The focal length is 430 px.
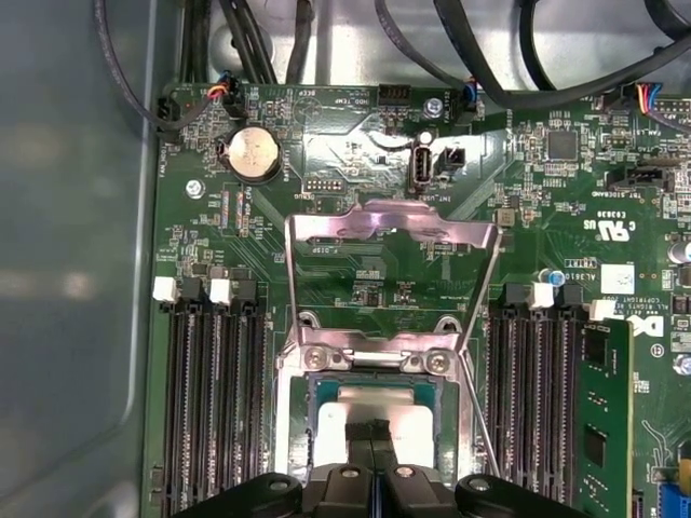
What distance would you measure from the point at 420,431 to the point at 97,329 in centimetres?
11.8

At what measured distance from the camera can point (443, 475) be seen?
6.42 inches

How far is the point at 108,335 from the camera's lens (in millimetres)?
146

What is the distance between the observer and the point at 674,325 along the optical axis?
0.545 feet

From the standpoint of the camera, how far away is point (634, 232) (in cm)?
16.8

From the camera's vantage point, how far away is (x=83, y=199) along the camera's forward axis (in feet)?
0.428

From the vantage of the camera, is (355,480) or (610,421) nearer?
(355,480)

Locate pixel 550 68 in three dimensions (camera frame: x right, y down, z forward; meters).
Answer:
(0.089, -0.084, 0.184)

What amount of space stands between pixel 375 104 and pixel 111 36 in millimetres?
96

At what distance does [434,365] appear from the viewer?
162 mm

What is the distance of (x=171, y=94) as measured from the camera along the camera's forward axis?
0.566 feet

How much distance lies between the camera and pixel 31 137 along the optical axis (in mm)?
108

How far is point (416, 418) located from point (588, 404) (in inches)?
2.44

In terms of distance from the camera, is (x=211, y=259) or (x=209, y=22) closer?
(x=211, y=259)

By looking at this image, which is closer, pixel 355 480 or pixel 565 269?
pixel 355 480

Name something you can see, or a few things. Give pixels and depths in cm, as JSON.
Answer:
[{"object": "cpu", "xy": [415, 412], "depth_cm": 15.9}]

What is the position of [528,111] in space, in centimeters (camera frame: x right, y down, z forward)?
(7.4, -6.1, 17.1)

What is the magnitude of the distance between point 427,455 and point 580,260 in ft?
0.316
